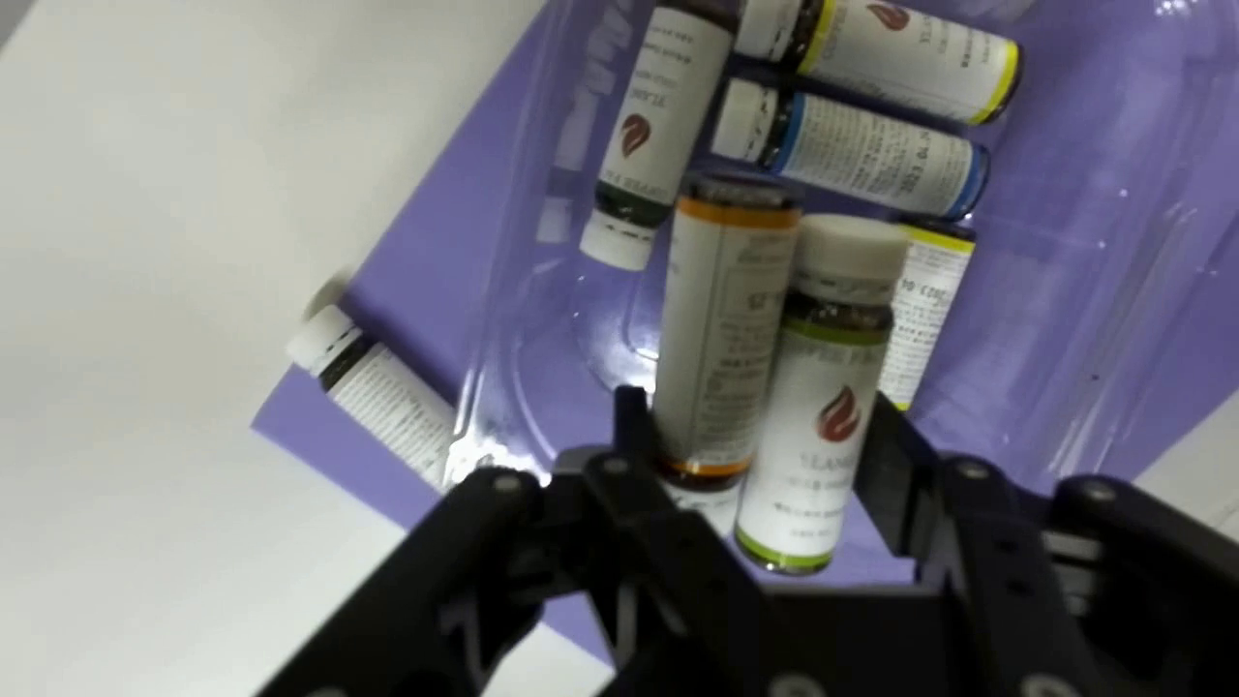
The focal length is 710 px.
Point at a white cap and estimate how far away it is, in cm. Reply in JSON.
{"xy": [619, 242], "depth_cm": 21.0}
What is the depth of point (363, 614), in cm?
8.8
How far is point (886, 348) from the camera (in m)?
0.146
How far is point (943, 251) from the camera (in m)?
0.212
